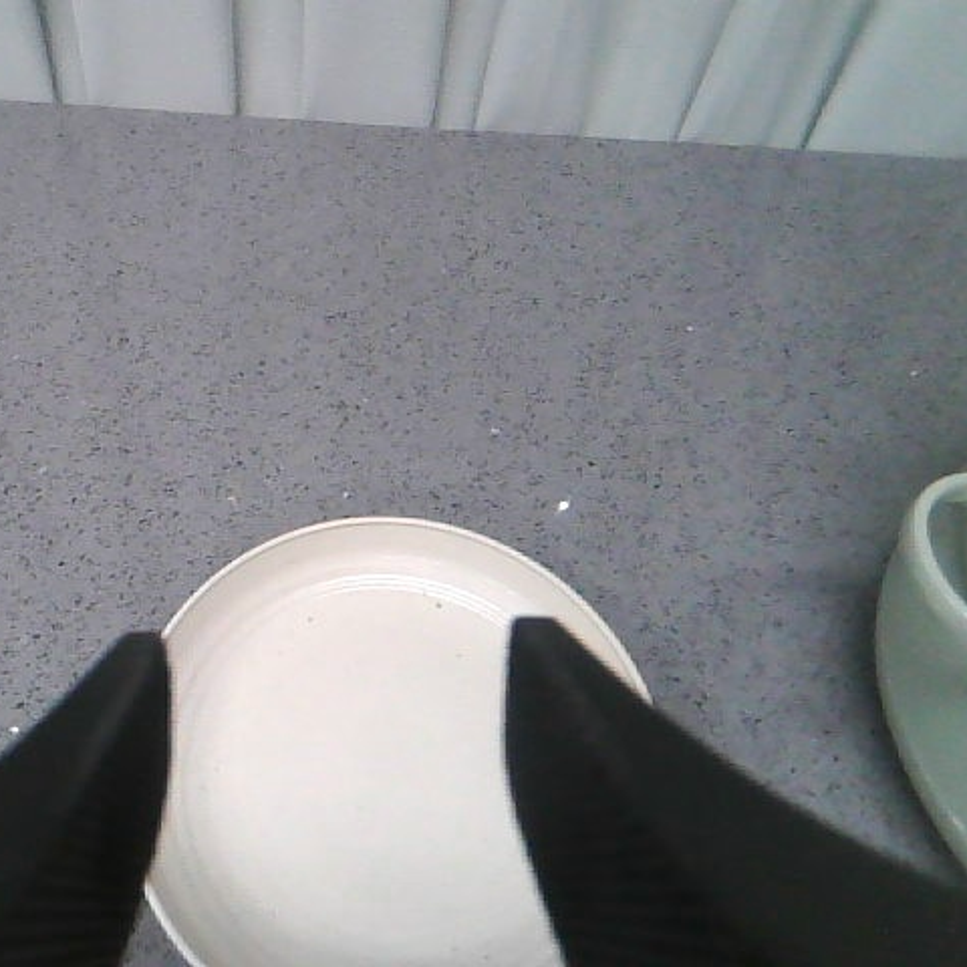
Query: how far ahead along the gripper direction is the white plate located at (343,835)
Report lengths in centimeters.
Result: about 17.9 cm
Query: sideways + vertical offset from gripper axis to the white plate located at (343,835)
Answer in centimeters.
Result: right by 0.5 cm / down by 18.9 cm
